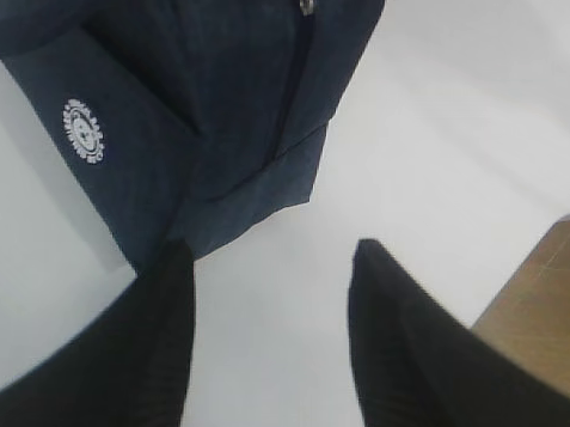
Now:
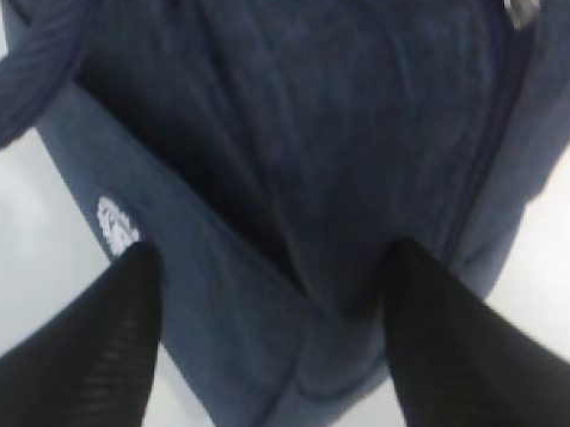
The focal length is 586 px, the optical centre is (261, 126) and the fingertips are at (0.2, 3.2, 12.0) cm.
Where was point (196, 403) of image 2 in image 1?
[115, 247]
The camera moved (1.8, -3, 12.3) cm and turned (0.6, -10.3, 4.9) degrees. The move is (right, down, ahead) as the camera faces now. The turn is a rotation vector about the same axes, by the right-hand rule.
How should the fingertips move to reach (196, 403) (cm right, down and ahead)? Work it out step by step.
Match in image 1: (115, 247)
Lens distortion: small
Without the rotation = (115, 247) rotated by (-0.6, 10.3, -4.9) degrees = (234, 257)
Shift in y = 257 - 403 = -146 px
Pixels from centre = 257 - 126 = 131 px
Depth = (focal length * move down - pixels from centre * move ahead) / shift = (586 * (-3) - 131 * 12.3) / (-146) = (-1758 - 1611.3) / (-146) = -3369.3 / (-146) = 23.1 cm
Right of the camera = (x - centre x) * depth / focal length = (196 - 261) * 23.1 / 586 = -2.6 cm
Down from the camera = (y - centre y) * depth / focal length = (403 - 126) * 23.1 / 586 = 10.9 cm
Offset = (right, down, depth) - fingertips = (-2.6, 10.9, 23.1) - (0.2, 3.2, 12.0) = (-2.8, 7.7, 11.1) cm
Is that point where the fingertips would close? no
